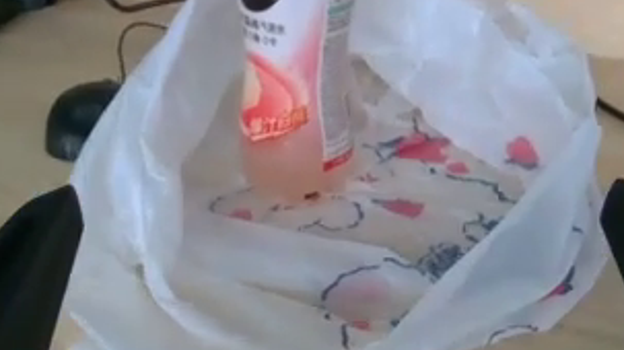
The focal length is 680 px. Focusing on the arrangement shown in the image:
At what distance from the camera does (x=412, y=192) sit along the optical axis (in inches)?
16.22

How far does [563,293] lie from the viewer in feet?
1.029

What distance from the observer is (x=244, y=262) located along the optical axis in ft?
1.090

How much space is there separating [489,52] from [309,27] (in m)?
0.167

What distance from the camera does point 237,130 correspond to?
0.453 meters

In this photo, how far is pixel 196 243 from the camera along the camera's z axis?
13.14 inches

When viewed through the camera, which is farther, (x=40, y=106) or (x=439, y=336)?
(x=40, y=106)

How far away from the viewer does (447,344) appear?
26.7cm

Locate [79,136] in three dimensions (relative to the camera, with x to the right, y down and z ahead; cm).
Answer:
(-15.0, -2.4, 44.0)

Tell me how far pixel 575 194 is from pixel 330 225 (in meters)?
0.128

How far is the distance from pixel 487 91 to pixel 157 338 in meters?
0.285

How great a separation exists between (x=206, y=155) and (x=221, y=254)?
0.105 m

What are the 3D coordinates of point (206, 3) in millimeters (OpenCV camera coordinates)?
(-60, -98, 400)

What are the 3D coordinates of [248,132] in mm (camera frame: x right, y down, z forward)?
(-36, -23, 384)

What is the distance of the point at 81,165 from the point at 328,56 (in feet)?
0.448

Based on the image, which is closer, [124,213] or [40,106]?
[124,213]

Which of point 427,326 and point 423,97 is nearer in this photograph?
point 427,326

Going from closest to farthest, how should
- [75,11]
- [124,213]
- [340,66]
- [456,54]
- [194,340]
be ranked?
[194,340] → [124,213] → [340,66] → [456,54] → [75,11]

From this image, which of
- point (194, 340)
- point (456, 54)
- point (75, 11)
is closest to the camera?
point (194, 340)

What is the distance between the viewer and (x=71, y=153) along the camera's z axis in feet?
1.446

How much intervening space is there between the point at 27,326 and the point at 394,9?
432 mm

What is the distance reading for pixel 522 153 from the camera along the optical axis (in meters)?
0.431

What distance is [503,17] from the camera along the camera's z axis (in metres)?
0.472
